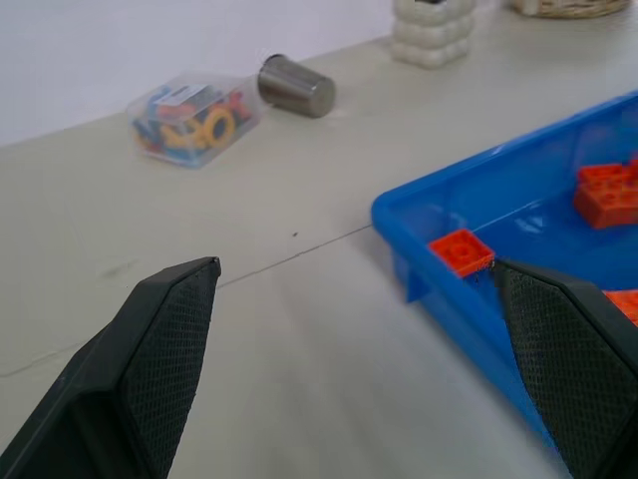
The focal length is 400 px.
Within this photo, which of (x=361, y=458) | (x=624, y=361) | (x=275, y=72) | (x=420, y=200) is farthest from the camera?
(x=275, y=72)

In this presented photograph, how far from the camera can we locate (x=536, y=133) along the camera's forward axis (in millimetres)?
263

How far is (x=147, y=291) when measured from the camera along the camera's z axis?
74 millimetres

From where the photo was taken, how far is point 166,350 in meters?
0.069

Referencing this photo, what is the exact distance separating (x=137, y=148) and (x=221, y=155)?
0.394 feet

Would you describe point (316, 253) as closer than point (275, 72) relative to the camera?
Yes

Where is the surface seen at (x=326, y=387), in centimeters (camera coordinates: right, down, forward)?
(0.5, 7.9, 21.7)

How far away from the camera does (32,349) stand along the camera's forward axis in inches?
10.53

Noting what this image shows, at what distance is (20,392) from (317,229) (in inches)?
8.93

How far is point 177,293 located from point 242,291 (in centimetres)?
20.8

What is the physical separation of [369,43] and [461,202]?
46.6 cm

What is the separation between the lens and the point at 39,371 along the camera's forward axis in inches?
9.97

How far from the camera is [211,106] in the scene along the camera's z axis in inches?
16.42

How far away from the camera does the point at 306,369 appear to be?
226 millimetres

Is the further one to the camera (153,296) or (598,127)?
(598,127)

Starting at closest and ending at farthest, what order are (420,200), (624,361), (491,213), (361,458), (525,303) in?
1. (624,361)
2. (525,303)
3. (361,458)
4. (420,200)
5. (491,213)

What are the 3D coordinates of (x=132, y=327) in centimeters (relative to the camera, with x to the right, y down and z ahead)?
(-3.1, 1.4, 6.5)

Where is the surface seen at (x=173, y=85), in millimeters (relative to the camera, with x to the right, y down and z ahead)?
(-168, -189, 459)

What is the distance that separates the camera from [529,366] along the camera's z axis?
0.083 meters

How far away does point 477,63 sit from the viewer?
1.711 feet

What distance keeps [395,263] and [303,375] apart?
0.089 meters

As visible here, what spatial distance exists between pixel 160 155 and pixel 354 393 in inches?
13.55
